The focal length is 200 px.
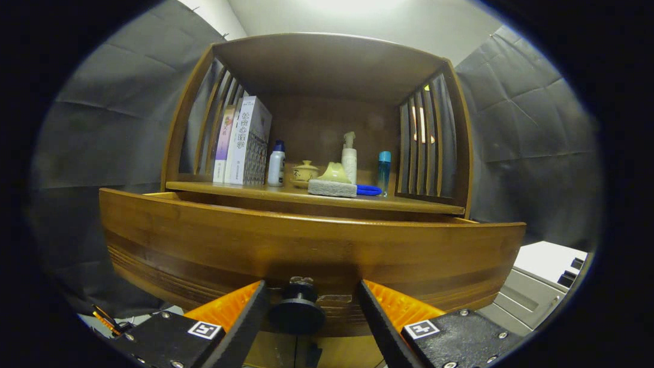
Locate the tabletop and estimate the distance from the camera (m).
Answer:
[213,189], 0.271 m

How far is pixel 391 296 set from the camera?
10.7 cm

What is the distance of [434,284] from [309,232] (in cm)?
13.5

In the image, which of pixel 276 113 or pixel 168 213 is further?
pixel 276 113

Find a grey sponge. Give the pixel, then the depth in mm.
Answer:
[332,189], 284 mm

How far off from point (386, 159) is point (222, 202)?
43.7cm

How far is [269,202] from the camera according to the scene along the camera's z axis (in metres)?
0.292

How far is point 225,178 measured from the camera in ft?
1.453

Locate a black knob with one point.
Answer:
(296, 313)

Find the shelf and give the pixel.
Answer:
(260, 192)

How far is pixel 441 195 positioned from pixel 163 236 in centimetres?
47.7

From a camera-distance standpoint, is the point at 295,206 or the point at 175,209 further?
the point at 295,206

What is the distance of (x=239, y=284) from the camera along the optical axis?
0.439ft

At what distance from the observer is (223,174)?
442 mm

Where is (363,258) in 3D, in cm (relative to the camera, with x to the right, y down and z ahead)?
(2.9, 6.4, 13.8)

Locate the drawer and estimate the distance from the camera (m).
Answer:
(308,247), 0.135 m

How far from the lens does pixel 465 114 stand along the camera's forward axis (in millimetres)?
275

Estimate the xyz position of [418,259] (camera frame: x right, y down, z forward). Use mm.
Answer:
(78, 70, 140)

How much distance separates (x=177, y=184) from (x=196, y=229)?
0.205m

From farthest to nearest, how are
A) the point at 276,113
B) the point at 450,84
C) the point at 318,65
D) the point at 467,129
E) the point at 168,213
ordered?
the point at 276,113 → the point at 318,65 → the point at 450,84 → the point at 467,129 → the point at 168,213

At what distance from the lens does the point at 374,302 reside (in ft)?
0.332

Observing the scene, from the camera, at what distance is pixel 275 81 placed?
52.6cm
